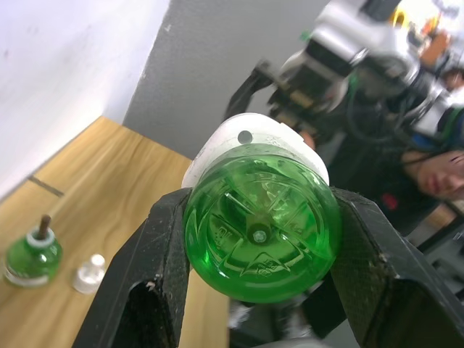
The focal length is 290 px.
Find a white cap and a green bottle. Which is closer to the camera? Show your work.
White cap: pixel (89, 275), depth ≈ 28.9 cm
Green bottle: pixel (263, 225), depth ≈ 8.1 cm
Comparison: 8.1 < 28.9
Answer: green bottle
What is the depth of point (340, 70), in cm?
20.7
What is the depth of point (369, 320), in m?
0.065
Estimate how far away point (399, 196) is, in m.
0.878
